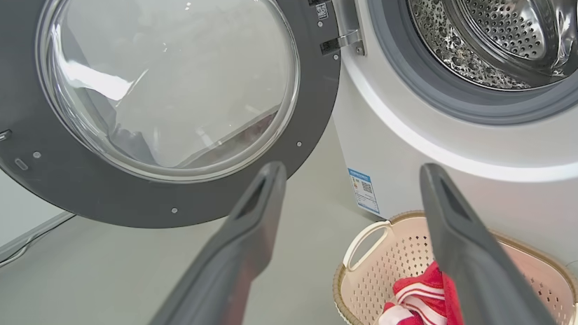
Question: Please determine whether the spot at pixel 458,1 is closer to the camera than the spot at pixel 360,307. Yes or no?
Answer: no

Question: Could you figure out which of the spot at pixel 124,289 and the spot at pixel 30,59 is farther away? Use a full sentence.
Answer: Of the pair the spot at pixel 124,289 and the spot at pixel 30,59, the one farther out is the spot at pixel 124,289.

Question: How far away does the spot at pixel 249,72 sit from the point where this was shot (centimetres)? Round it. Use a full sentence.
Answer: Measured from the camera, the spot at pixel 249,72 is 45 cm away.

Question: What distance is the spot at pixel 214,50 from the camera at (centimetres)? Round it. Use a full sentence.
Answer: In camera coordinates, the spot at pixel 214,50 has a depth of 42 cm.

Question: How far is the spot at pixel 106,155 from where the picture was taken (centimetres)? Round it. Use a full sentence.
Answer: The depth of the spot at pixel 106,155 is 42 cm.

